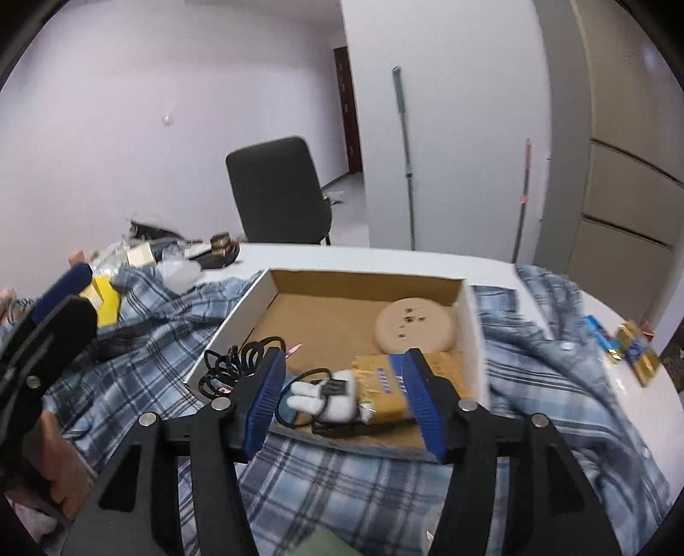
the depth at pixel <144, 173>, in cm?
123.3 centimeters
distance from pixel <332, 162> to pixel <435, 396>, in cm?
384.2 centimeters
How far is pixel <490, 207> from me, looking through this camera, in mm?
1098 millimeters
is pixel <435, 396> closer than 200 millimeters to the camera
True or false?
true
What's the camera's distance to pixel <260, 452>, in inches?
7.0 inches
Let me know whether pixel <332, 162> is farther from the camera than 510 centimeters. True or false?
false
